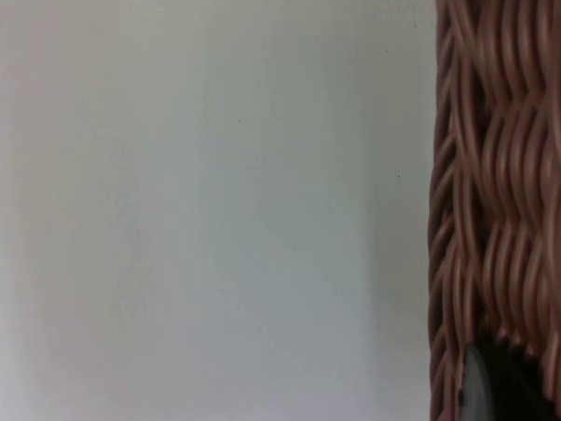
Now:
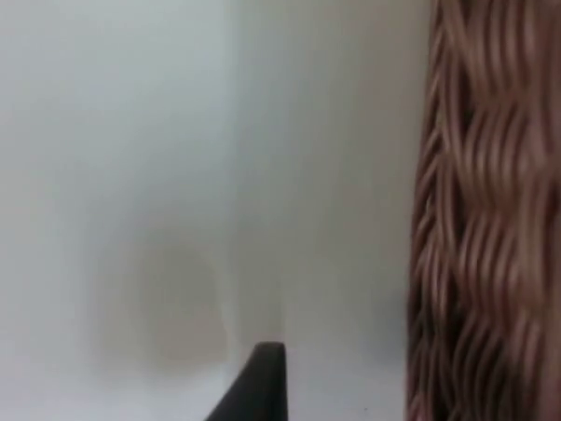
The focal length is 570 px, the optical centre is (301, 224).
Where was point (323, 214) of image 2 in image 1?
[211, 10]
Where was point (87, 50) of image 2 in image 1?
out of view
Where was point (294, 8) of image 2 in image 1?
out of view
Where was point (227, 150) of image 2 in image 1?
out of view
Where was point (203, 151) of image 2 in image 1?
out of view
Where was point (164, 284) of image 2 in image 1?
[126, 29]
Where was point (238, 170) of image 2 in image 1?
out of view
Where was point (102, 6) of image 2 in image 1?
out of view
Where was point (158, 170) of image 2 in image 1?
out of view
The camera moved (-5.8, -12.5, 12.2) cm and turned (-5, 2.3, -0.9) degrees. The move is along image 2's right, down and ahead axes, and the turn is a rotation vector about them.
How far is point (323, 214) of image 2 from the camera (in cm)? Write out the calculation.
In image 1: (211, 10)
Lens distortion: small
Without the rotation = (211, 10) rotated by (5, -2.3, 0.9) degrees = (187, -52)
Parallax in y = -52 - 214 = -266 px
Pixels from centre = -52 - 224 = -276 px
Depth = (focal length × move down - pixels from centre × move ahead) / parallax = (570 × (-12.5) - (-276) × 12.2) / (-266) = (-7125 - (-3367.2)) / (-266) = -3757.8 / (-266) = 14.1 cm
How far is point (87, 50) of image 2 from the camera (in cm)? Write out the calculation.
In image 1: out of view, so can't triangulate
Depth ≈ 11.1 cm
